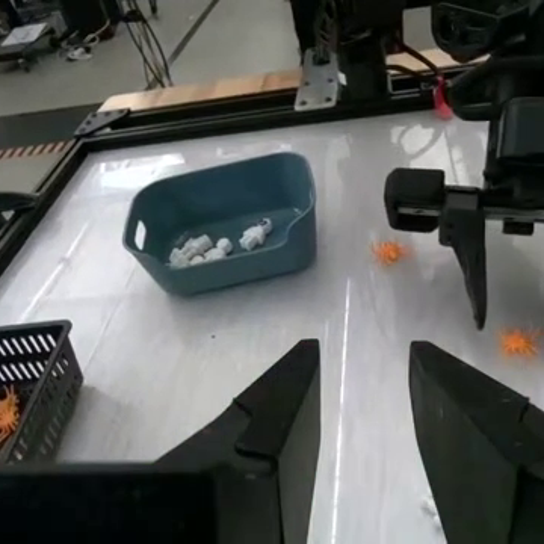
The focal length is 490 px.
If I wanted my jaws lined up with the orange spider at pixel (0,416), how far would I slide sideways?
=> Left by 23.7 centimeters
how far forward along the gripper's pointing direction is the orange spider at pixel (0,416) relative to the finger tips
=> 19.0 centimeters
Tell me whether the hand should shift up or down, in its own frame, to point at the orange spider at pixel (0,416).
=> Down
